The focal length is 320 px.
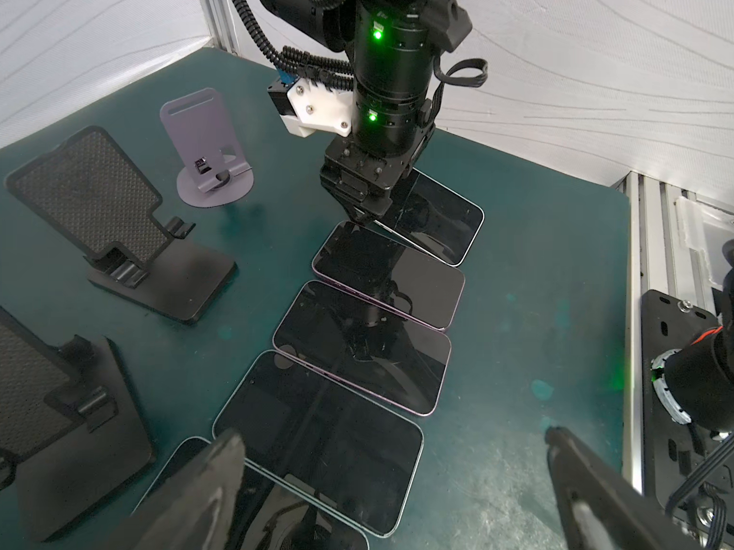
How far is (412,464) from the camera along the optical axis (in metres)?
0.238

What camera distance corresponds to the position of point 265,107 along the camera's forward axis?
483 millimetres

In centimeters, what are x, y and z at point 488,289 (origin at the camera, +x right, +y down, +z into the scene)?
(12.6, 1.3, 32.2)

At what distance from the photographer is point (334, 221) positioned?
36.7cm

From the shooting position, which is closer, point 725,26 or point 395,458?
point 395,458

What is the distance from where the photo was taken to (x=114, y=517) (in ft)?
0.741

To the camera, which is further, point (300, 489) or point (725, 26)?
point (725, 26)

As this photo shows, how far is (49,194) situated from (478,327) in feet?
1.102

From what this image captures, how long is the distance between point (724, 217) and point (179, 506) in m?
0.611

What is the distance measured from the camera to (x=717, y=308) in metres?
0.314

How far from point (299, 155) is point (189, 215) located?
14.9cm

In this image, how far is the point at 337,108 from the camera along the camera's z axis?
28.8cm

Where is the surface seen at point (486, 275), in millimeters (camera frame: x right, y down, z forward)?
(128, -1, 332)

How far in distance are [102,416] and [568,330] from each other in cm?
37.5

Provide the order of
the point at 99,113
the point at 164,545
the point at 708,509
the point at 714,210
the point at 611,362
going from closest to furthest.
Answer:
1. the point at 164,545
2. the point at 708,509
3. the point at 611,362
4. the point at 714,210
5. the point at 99,113

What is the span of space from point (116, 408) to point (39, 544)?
0.266ft

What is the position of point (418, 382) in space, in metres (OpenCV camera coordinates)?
(0.044, 0.084, 0.269)

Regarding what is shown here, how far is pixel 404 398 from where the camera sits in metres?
0.262

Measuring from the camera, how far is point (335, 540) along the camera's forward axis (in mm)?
214

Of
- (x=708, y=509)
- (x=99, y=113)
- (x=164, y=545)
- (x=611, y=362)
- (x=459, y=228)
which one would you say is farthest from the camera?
(x=99, y=113)

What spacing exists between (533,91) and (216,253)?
0.448 meters

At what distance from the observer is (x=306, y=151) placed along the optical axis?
0.431 meters
